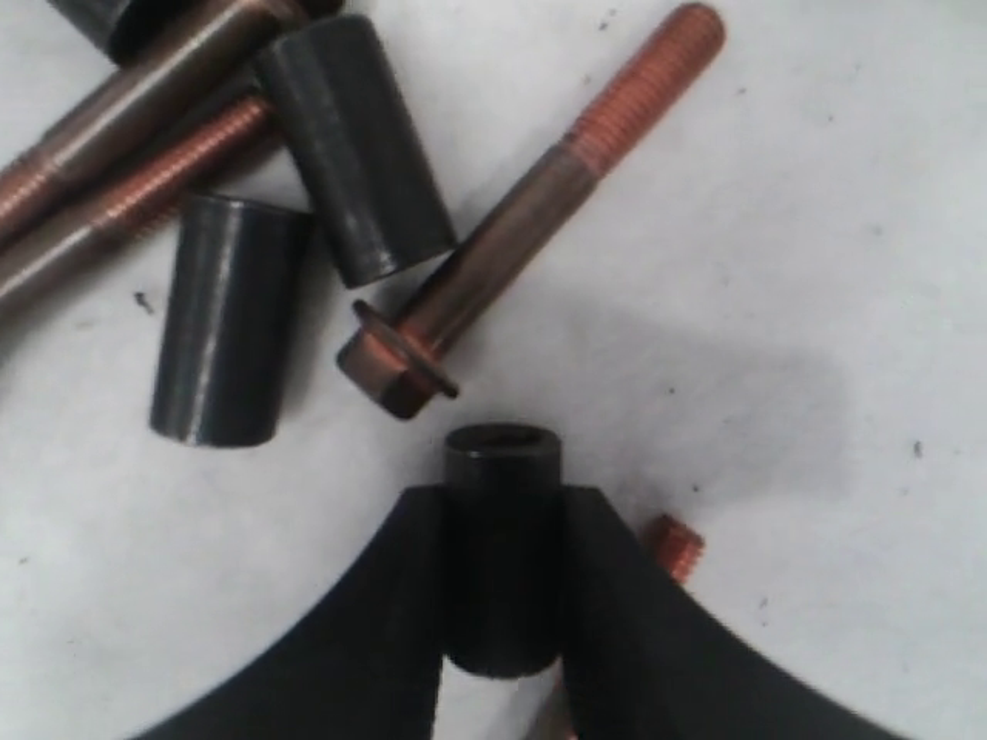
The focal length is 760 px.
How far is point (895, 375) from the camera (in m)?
0.127
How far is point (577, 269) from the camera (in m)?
0.121
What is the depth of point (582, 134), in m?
0.112
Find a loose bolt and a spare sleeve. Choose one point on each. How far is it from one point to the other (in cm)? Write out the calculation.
Loose bolt: pixel (525, 232), depth ≈ 11.2 cm
Spare sleeve: pixel (233, 324), depth ≈ 10.3 cm
Gap in the image plane ≈ 4.2 cm
Depth gap = 11.2 - 10.3 = 0.9 cm
Total distance = sqrt(gap in the image plane^2 + depth gap^2) = sqrt(4.2^2 + 0.9^2) = 4.3 cm
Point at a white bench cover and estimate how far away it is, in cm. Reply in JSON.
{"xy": [864, 185], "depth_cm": 12.3}
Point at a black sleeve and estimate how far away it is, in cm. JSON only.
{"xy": [501, 454], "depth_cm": 10.4}
